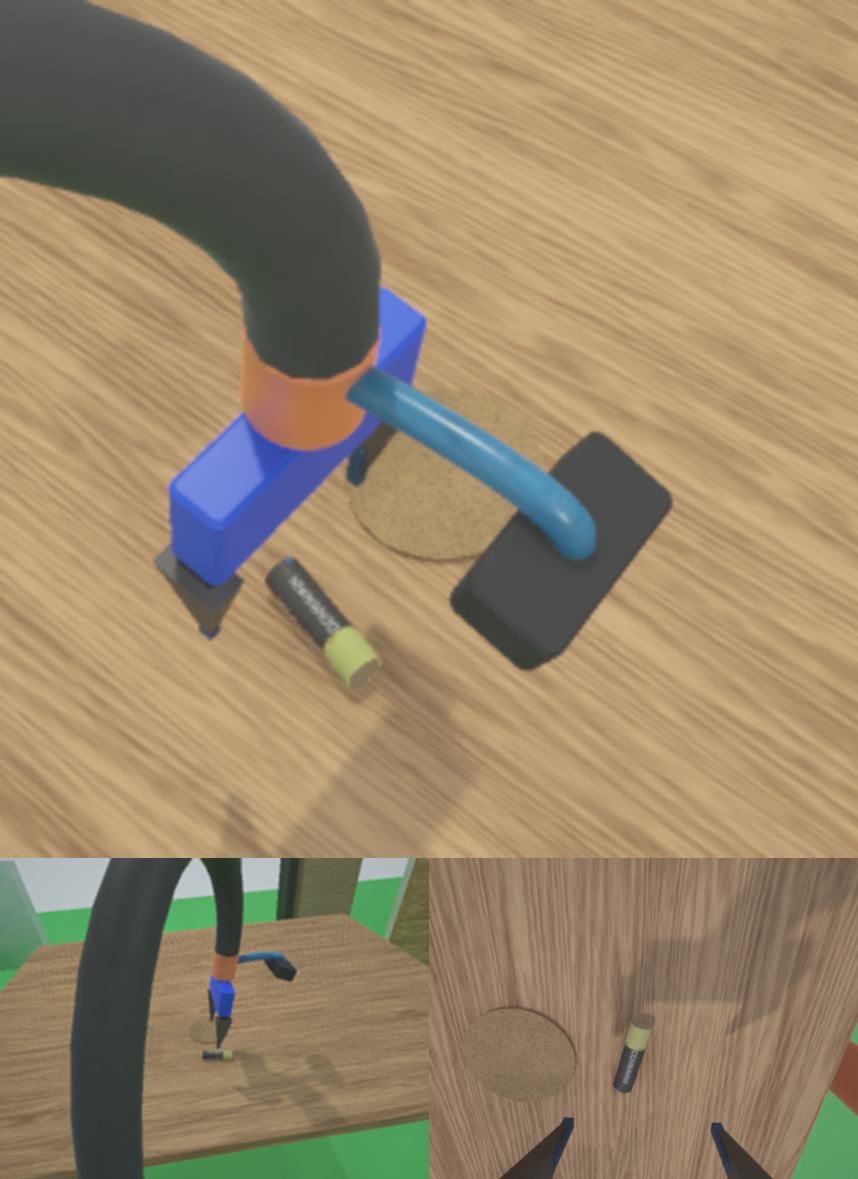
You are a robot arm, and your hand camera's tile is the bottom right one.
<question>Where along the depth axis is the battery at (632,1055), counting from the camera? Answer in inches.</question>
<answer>approximately 8.2 inches</answer>
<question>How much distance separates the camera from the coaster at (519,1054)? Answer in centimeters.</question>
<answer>approximately 21.9 centimeters</answer>
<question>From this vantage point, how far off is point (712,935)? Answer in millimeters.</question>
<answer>approximately 189 millimeters</answer>
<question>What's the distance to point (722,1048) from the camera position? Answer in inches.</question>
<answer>approximately 9.0 inches</answer>
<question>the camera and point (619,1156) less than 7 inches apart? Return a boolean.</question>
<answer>false</answer>
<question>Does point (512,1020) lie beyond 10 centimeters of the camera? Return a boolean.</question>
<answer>true</answer>
